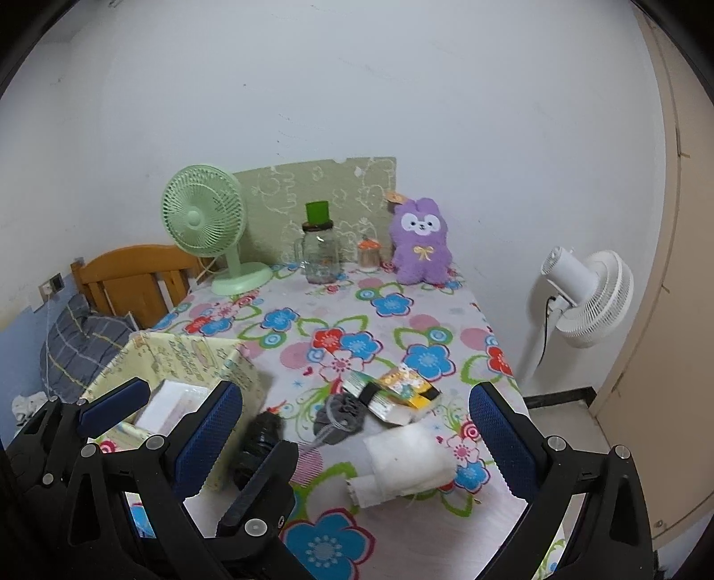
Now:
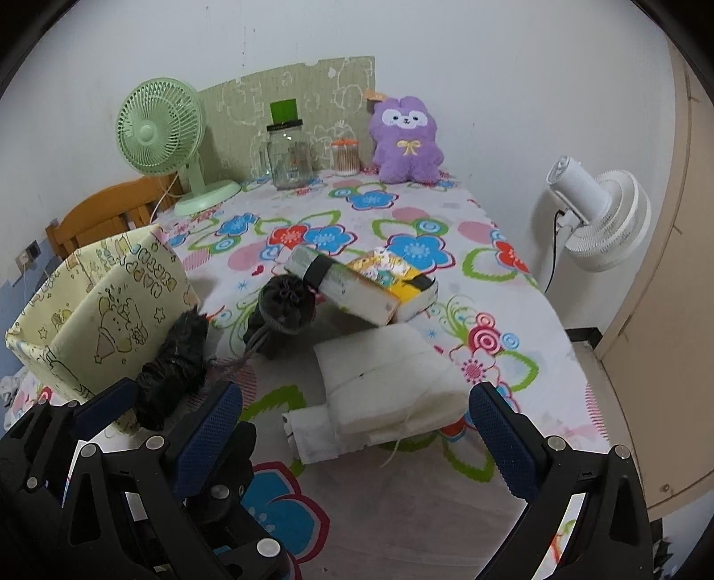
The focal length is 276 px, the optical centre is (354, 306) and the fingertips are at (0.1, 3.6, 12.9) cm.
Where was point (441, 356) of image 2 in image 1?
[441, 443]
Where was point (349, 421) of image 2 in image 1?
[389, 484]
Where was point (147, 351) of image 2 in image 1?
[235, 436]
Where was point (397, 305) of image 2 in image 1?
[415, 412]
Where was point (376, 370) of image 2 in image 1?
[403, 453]
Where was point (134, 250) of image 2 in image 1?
[228, 365]
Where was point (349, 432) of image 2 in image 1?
[390, 489]
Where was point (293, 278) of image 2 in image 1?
[351, 396]
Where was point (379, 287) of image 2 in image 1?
[405, 402]
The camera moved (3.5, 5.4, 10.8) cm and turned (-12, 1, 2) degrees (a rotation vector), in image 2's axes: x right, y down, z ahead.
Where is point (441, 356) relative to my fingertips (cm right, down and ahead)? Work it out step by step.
Same point in image 1: (441, 443)
Lens distortion: too large to triangulate
Estimated depth ≈ 14.8 cm
Right of the camera ≈ 4.9 cm
Down from the camera ≈ 2.9 cm
From the fingertips = (right, down, depth) - fingertips = (4.9, 2.9, 14.8) - (0.1, 3.6, 12.9) = (4.8, -0.7, 1.9) cm
Is that point where the fingertips would close? no
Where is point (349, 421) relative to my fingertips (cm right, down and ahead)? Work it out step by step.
Same point in image 1: (389, 484)
Lens distortion: too large to triangulate
Estimated depth ≈ 12.0 cm
Right of the camera ≈ -0.2 cm
Down from the camera ≈ 5.4 cm
From the fingertips = (right, down, depth) - fingertips = (-0.2, 5.4, 12.0) - (0.1, 3.6, 12.9) = (-0.3, 1.8, -0.9) cm
Is that point where the fingertips would close? maybe
